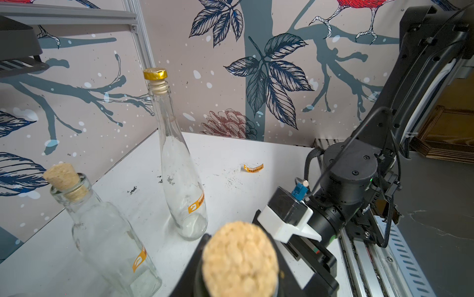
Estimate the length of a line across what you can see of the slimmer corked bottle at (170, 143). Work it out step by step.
Actual size ≈ 33.3 cm
Endpoints: (151, 68), (195, 239)
Apparent size = sqrt((195 - 151)^2 + (239 - 68)^2) = 177 px
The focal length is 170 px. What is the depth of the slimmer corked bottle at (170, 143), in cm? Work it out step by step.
Distance from the camera = focal length * actual size / apparent size = 170 * 33.3 / 177 = 32.0 cm
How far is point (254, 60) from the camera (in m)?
0.59
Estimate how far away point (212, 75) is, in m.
0.66
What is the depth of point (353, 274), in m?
0.33
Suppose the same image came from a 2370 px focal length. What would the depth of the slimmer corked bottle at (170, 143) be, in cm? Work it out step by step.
Distance from the camera = focal length * actual size / apparent size = 2370 * 33.3 / 177 = 445.9 cm
